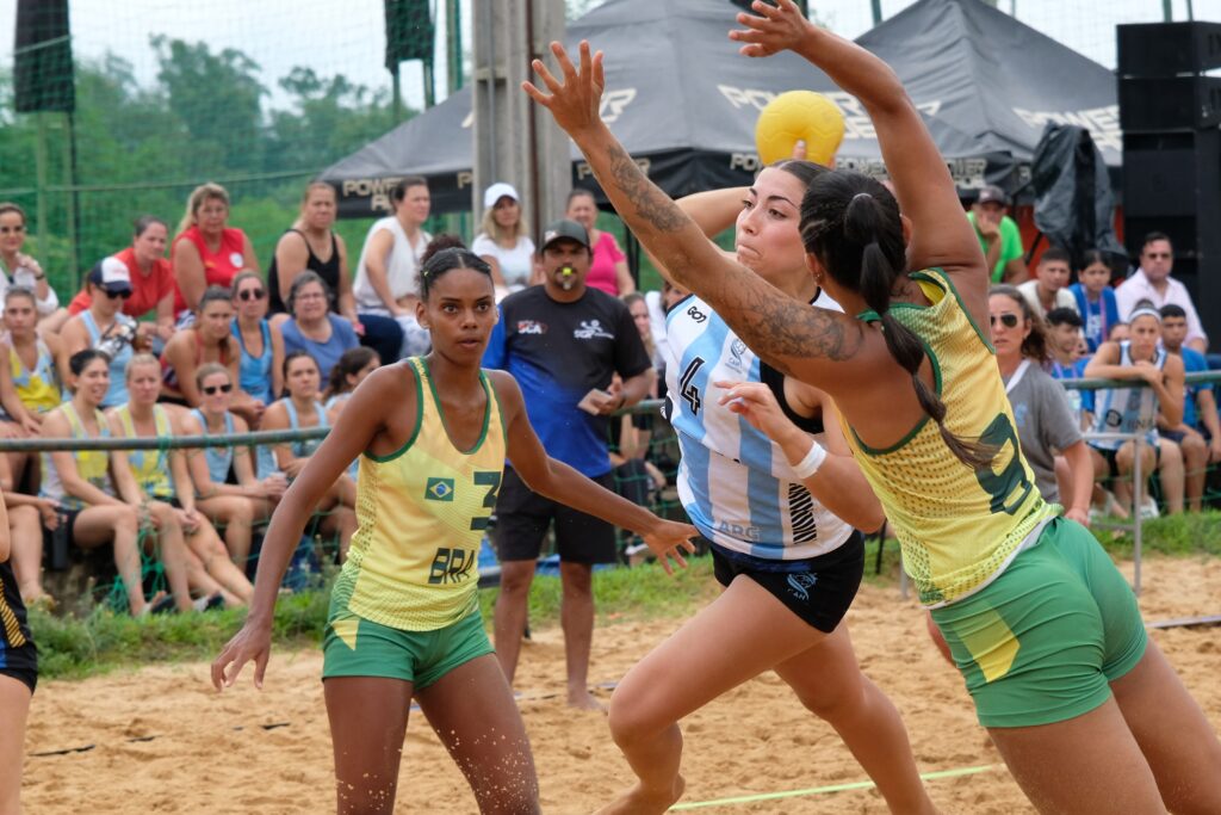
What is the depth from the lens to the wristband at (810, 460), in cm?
702.0
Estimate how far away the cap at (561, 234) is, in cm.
1430.0
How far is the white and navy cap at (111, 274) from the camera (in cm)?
1890.0
